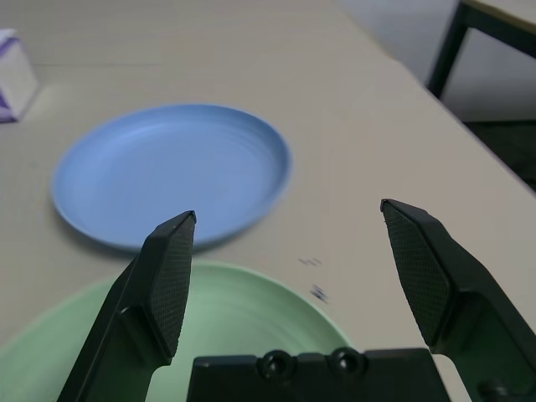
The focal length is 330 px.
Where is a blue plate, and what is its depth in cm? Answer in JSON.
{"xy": [168, 172], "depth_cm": 29.6}
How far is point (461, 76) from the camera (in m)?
1.18
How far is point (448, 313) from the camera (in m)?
0.08
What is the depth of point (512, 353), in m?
0.07
